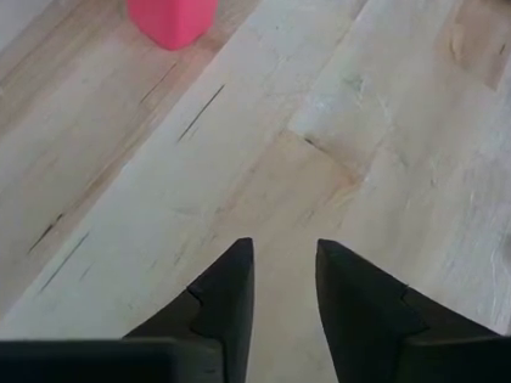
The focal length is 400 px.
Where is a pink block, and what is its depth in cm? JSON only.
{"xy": [172, 0], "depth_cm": 15.5}
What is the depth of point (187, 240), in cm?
15.8
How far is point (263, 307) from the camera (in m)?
0.155
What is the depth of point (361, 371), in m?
0.076
